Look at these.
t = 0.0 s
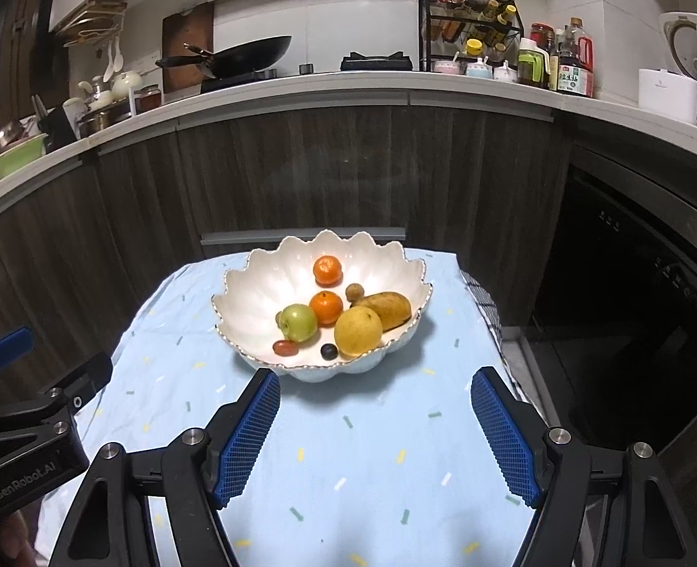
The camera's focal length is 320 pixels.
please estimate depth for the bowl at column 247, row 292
about 45 centimetres
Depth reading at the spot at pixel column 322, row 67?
about 103 centimetres
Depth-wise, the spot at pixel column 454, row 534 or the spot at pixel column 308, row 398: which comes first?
the spot at pixel column 454, row 534
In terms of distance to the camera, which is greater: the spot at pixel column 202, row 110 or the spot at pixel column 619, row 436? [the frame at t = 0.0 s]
the spot at pixel column 202, row 110
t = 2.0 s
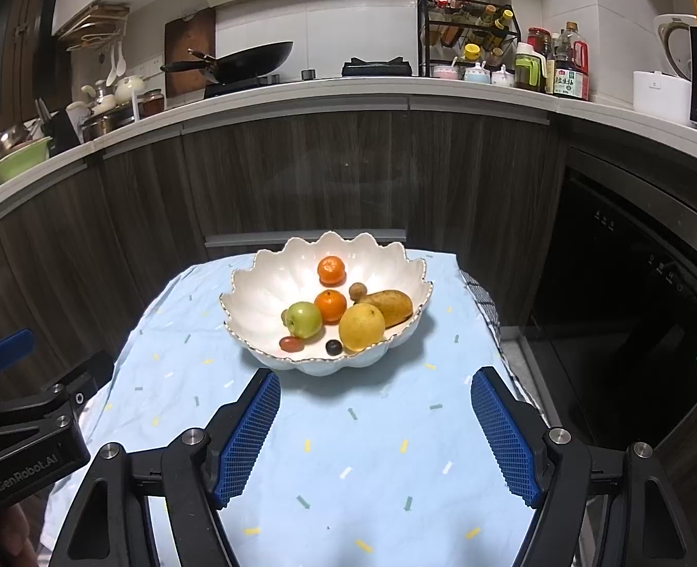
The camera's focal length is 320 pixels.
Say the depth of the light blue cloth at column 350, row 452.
about 28 centimetres
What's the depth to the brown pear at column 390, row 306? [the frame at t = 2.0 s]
about 40 centimetres
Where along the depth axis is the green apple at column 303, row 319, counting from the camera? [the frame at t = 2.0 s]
about 39 centimetres
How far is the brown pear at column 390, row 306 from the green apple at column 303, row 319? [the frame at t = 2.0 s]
about 11 centimetres
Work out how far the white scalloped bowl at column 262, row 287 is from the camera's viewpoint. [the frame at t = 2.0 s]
about 48 centimetres
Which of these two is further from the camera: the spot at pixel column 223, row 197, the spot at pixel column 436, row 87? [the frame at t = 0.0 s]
the spot at pixel column 223, row 197
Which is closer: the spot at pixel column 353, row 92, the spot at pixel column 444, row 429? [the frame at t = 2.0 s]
the spot at pixel column 444, row 429
